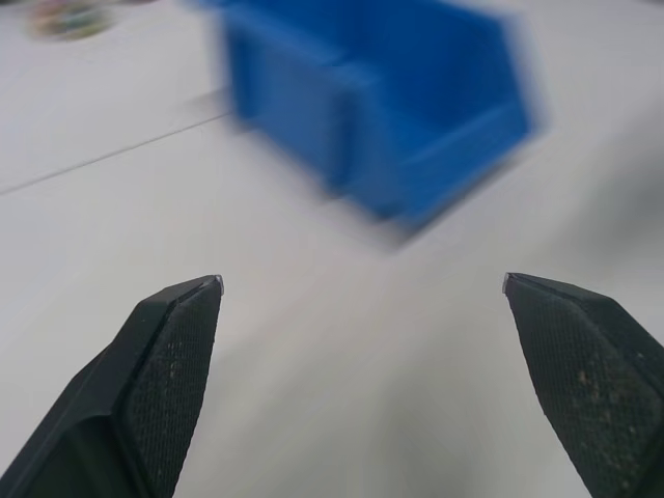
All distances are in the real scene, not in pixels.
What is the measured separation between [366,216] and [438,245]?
0.131 feet

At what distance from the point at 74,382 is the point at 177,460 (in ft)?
0.08

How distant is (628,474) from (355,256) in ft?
0.48

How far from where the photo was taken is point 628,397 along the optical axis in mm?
62

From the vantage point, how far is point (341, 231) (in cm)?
21.0

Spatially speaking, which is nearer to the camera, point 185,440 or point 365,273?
point 185,440

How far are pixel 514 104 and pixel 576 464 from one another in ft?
0.68

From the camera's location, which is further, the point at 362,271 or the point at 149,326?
the point at 362,271

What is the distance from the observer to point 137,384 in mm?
60

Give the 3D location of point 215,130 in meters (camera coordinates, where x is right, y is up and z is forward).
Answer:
(-0.075, 0.078, 0.262)

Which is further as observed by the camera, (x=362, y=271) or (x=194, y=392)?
(x=362, y=271)

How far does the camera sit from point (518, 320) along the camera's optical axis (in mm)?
97

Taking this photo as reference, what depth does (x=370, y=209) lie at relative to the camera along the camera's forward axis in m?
0.22

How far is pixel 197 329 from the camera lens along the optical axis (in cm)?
8.4

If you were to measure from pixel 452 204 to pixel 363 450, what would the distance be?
0.14m

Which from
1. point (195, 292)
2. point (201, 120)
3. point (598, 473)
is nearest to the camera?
point (598, 473)

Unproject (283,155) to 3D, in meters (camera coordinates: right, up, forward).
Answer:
(-0.029, 0.058, 0.249)

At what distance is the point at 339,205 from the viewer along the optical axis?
22.2 centimetres

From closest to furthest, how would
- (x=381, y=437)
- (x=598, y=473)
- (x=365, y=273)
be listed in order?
(x=598, y=473) → (x=381, y=437) → (x=365, y=273)

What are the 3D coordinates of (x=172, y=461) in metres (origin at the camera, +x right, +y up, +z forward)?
(-0.027, -0.036, 0.069)

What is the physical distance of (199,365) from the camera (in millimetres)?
85

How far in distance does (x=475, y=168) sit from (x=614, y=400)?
17.4 cm

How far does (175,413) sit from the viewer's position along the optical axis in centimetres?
7.1
